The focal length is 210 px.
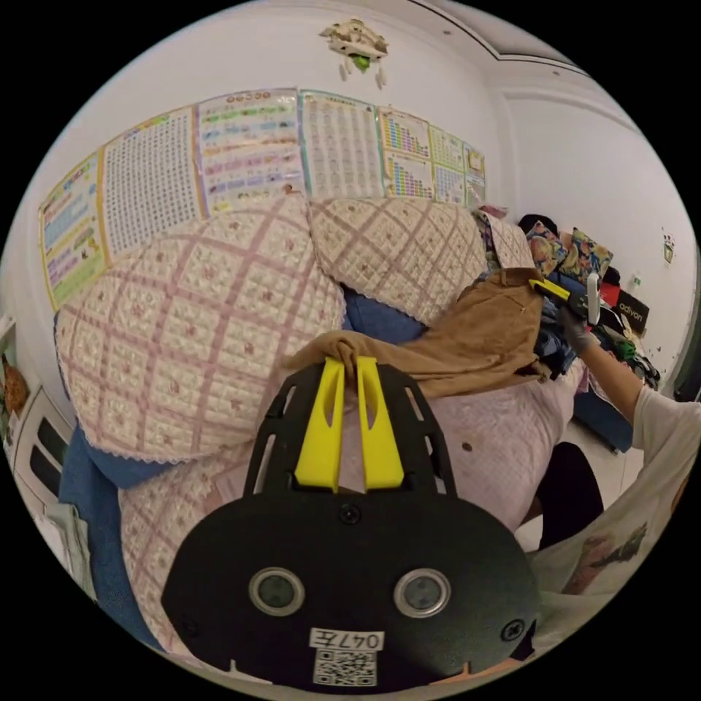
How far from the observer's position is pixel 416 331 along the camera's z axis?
1.15m

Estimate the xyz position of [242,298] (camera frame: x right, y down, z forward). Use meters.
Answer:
(-0.423, -0.223, 0.702)

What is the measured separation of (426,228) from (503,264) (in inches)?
45.16

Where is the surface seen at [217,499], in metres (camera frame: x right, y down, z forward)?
(-0.531, 0.556, 0.586)

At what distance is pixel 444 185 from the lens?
5.223ft

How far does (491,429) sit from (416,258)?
962 millimetres

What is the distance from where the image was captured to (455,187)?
5.459 feet

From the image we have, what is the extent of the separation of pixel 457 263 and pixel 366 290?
756mm

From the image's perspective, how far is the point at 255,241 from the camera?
692 mm

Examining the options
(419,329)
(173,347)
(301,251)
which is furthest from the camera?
(419,329)

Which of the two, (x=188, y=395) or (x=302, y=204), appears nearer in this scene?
(x=188, y=395)

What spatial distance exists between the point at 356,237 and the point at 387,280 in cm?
26.7

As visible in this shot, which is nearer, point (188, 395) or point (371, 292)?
point (188, 395)

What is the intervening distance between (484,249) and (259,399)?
199.7 centimetres

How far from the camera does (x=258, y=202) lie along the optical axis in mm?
714

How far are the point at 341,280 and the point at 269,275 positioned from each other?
344 mm

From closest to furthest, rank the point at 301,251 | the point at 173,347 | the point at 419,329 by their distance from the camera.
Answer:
the point at 173,347
the point at 301,251
the point at 419,329

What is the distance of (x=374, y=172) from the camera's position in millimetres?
1226

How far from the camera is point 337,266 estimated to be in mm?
920

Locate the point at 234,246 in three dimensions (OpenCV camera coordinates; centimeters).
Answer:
(-45.8, -42.6, 65.3)

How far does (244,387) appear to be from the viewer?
0.74 m

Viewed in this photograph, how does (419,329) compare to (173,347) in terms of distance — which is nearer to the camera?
(173,347)

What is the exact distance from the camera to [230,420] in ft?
2.37
